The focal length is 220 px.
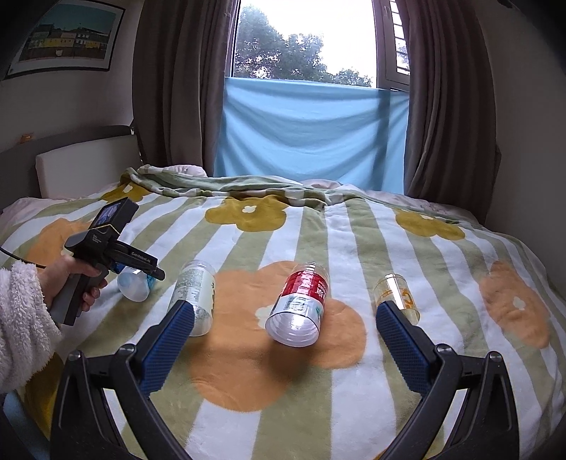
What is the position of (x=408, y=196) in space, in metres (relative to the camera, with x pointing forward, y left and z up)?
(0.990, -0.651, 0.236)

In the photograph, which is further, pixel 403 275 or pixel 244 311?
pixel 403 275

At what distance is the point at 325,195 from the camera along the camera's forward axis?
28.58 inches

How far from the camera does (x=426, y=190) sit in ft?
3.065

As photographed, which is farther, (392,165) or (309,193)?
(392,165)

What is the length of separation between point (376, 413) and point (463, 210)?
3.762 ft

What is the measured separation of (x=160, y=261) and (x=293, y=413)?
1.290 feet

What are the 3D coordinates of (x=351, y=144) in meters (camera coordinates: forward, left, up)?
(1.078, -0.374, 0.533)

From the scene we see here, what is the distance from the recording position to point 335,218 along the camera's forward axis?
0.627 m

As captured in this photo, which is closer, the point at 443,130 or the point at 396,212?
the point at 396,212

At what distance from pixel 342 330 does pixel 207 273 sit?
0.216 m

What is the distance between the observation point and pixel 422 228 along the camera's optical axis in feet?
1.736

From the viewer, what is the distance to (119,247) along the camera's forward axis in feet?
0.773

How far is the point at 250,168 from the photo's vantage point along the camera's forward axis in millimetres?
1210

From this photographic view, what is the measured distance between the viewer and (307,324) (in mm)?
234

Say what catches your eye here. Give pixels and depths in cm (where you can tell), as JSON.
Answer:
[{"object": "striped flower blanket", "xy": [318, 407], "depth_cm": 17.9}, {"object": "pale green label", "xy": [196, 297], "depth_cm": 25.2}, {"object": "headboard", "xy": [88, 159]}, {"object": "fluffy white sleeve", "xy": [25, 318]}]

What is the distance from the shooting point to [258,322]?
0.984 ft

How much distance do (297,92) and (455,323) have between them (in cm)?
122.1
